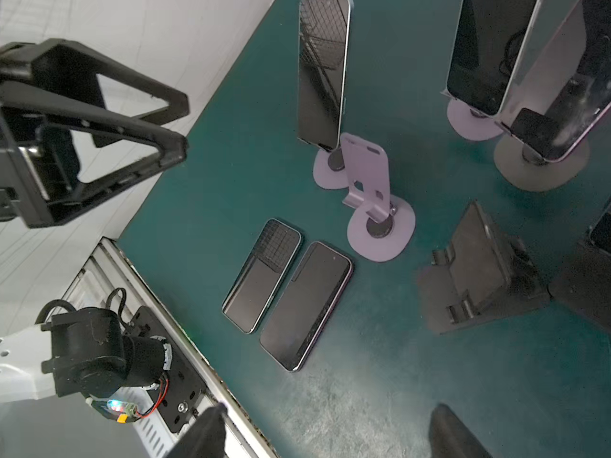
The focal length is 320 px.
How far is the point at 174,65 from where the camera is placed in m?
0.657

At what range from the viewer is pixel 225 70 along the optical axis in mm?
732

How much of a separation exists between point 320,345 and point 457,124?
306mm

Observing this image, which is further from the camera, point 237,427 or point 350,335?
point 237,427

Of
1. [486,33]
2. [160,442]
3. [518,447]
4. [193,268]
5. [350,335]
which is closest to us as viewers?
[518,447]

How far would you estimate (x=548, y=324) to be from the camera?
28.0 centimetres

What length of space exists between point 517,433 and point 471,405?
0.131 feet

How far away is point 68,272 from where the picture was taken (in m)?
0.676

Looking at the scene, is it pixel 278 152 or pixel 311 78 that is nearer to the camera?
pixel 311 78

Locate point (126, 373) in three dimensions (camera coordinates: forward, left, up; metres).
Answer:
(0.409, 0.221, -0.169)

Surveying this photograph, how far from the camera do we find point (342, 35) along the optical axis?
33.3 cm

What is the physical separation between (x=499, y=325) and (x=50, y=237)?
74.1 cm

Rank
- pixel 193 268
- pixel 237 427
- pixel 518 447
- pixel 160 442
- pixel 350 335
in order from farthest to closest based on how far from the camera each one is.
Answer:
pixel 193 268 > pixel 160 442 > pixel 237 427 > pixel 350 335 > pixel 518 447

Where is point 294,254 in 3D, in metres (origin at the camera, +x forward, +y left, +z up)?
(0.443, 0.012, -0.033)

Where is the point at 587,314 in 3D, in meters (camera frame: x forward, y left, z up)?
(0.264, -0.249, -0.071)

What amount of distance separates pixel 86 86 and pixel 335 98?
0.231 m

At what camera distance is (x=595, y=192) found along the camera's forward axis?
0.980 ft

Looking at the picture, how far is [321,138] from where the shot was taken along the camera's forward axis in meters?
0.397

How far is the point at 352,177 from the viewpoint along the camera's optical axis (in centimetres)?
33.7

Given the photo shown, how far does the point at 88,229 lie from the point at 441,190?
65.8 cm

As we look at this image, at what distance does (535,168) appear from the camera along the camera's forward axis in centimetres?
33.2

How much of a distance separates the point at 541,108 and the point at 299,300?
0.318 m
